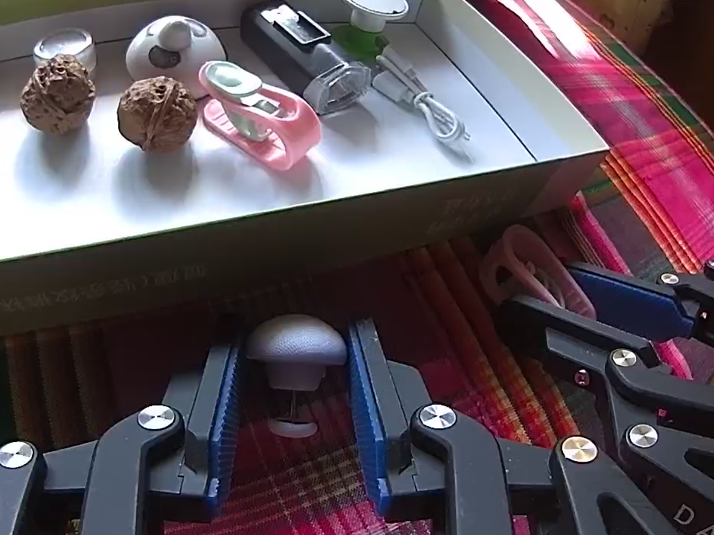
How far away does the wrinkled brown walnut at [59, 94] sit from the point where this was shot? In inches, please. Roughly 5.7 inches from the viewpoint.
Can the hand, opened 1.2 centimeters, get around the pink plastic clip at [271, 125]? No.
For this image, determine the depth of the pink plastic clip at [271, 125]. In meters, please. Somewhere near 0.154 meters.
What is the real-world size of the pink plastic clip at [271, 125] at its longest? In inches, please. It measures roughly 1.7 inches.
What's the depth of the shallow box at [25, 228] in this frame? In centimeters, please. That's 13.6 centimeters.
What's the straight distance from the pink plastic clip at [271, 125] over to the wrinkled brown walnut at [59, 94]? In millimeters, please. About 75 millimeters.
